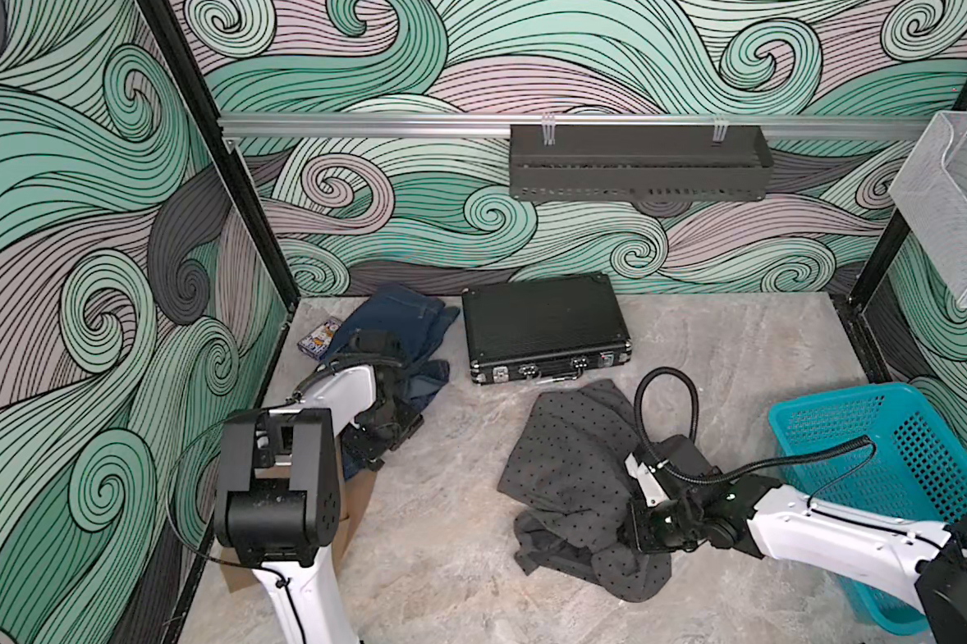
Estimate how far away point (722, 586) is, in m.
0.866
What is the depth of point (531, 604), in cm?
84.8
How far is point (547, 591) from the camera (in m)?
0.856
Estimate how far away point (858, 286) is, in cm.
124.6
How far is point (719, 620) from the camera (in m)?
0.833
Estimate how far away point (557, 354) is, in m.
1.057
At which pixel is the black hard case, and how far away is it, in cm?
(541, 326), 112.9 cm
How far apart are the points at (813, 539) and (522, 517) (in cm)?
43.5
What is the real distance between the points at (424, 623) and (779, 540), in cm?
51.1
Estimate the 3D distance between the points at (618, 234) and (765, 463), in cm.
61.8
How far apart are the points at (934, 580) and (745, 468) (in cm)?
25.7
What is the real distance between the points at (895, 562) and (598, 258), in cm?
83.7
